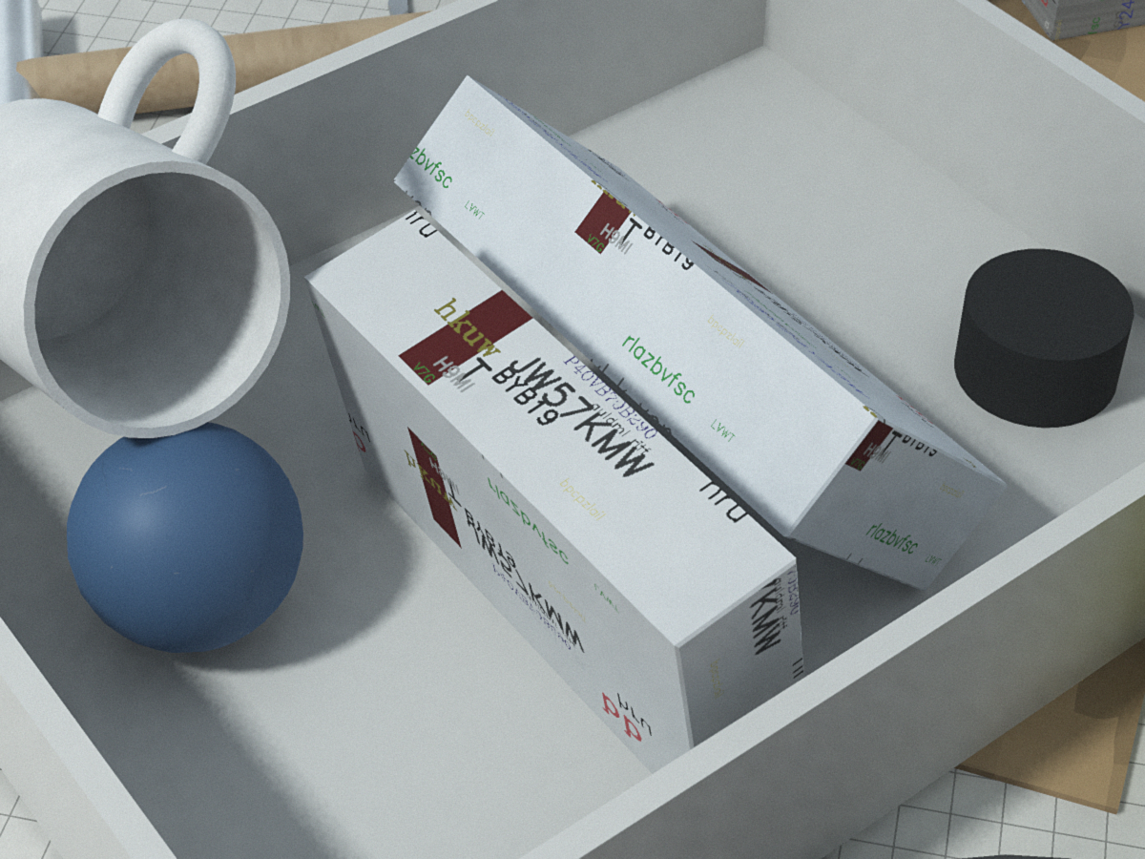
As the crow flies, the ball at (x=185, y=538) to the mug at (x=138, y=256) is 5.1 in.
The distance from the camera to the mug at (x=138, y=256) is 26.7 in.
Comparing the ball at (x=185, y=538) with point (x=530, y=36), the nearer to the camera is the ball at (x=185, y=538).
